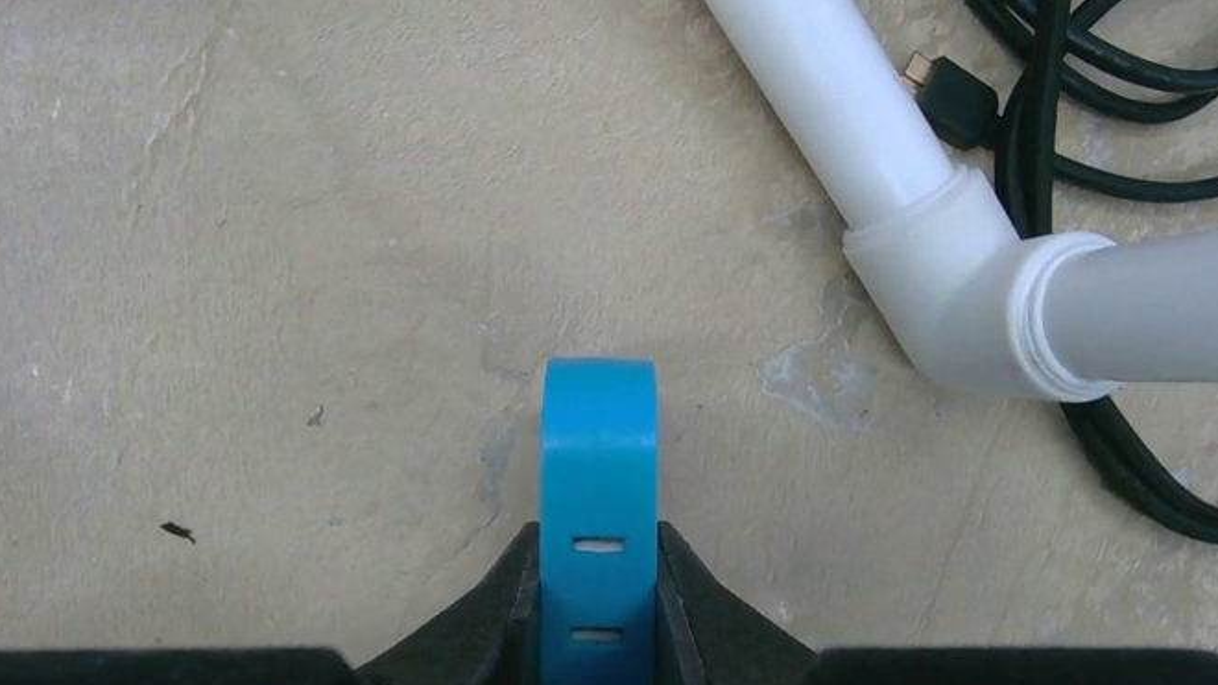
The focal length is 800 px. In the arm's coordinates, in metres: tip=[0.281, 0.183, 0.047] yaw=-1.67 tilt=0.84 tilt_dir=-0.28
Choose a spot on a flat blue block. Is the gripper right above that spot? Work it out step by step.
Flat blue block: at (598, 425)
Spot straight below the gripper: (600, 532)
Gap right in the picture ≈ -0.007 m
Gap up in the picture ≈ 0.020 m
Picture right, in the arm's axes = (cos(yaw), sin(yaw)) = (cos(-1.67), sin(-1.67)) = (-0.099, -0.995)
Picture up, in the arm's axes = (-sin(yaw), cos(yaw)) = (0.995, -0.099)
Move = gap right × picture right + gap up × picture up = -0.007 × (-0.099, -0.995) + 0.020 × (0.995, -0.099) = (0.021, 0.005) m
Target = tip + move = (0.281, 0.183) + (0.021, 0.005) = (0.302, 0.188) m
Distance to move = √(0.021² + 0.005²) = 0.022 m
Lined up (within 0.02 m)? 0.022 ≥ 0.02, so no
